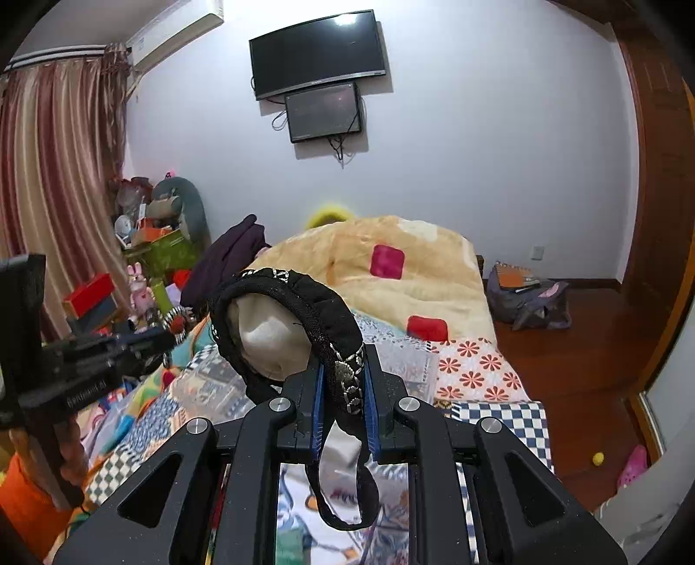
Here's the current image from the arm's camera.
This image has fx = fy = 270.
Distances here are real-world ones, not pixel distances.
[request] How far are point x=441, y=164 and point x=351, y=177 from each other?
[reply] around 1.6ft
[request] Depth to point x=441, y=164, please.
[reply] around 4.1ft
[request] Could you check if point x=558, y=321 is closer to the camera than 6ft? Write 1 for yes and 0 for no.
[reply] 1
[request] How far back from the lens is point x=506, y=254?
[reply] around 4.5ft
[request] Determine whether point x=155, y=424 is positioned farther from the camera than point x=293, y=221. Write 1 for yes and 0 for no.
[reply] 0
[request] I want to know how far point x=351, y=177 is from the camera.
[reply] around 4.6ft
